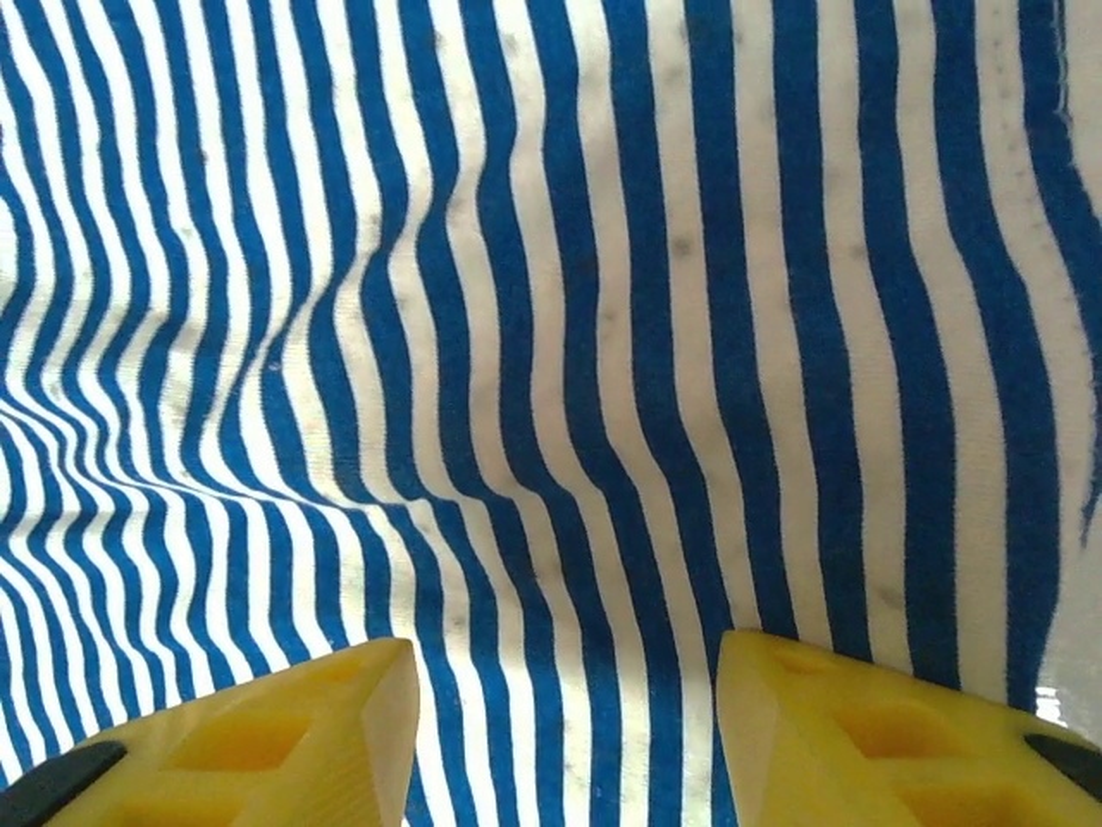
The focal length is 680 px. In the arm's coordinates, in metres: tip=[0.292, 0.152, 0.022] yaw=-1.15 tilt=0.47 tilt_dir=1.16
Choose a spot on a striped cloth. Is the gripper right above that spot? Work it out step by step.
Striped cloth: at (544, 340)
Going straight down, the gripper lands at: (580, 650)
Gap right in the picture ~ -0.003 m
Gap up in the picture ~ 0.045 m
Picture right, in the arm's axes = (cos(yaw), sin(yaw)) = (cos(-1.15), sin(-1.15)) = (0.408, -0.913)
Picture up, in the arm's axes = (-sin(yaw), cos(yaw)) = (0.913, 0.408)
Move = gap right * picture right + gap up * picture up = -0.003 * (0.408, -0.913) + 0.045 * (0.913, 0.408) = (0.040, 0.021) m
New position = tip + move = (0.292, 0.152) + (0.040, 0.021) = (0.332, 0.173) m
Distance to move = sqrt(0.040**2 + 0.021**2) = 0.045 m
Lined up (within 0.02 m)? 0.045 >= 0.02, so no
